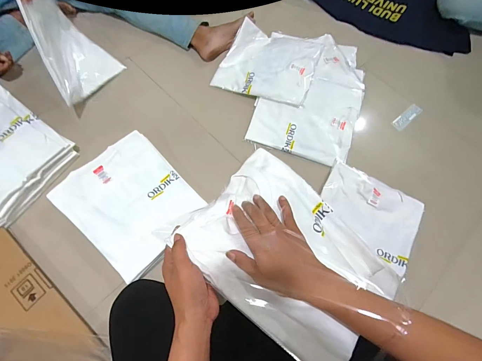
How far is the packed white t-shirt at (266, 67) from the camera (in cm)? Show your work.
Endpoints: (228, 52), (311, 79)
Real size ~ 30.4 cm
Size in pixels = sqrt((311 - 228)**2 + (79 - 52)**2) = 87 px
Focal length ~ 280 px
Distance = focal length * real size / size in pixels = 280 * 30.4 / 87 = 97.8 cm
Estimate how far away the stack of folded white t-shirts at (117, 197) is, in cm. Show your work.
Endpoints: (74, 170), (157, 260)
Real size ~ 34.2 cm
Size in pixels = sqrt((157 - 74)**2 + (260 - 170)**2) = 122 px
Distance = focal length * real size / size in pixels = 280 * 34.2 / 122 = 78.5 cm
